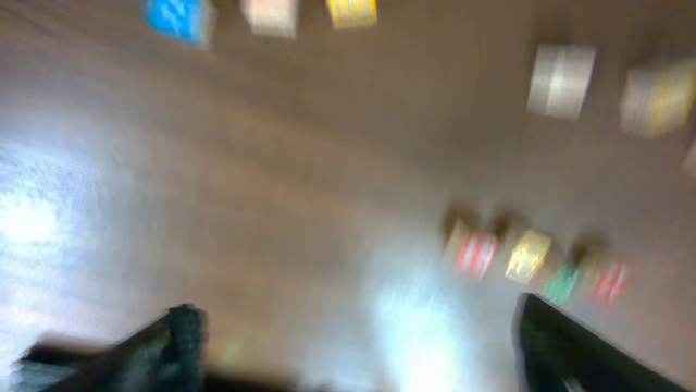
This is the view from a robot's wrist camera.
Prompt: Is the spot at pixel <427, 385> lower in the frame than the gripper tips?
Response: Yes.

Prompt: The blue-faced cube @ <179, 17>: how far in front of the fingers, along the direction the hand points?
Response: 7.6 inches.

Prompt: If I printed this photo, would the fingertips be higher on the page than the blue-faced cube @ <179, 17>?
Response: No.

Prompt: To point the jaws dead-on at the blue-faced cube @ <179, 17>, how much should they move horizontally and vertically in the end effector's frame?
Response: Left by 4.4 inches, up by 3.0 inches.

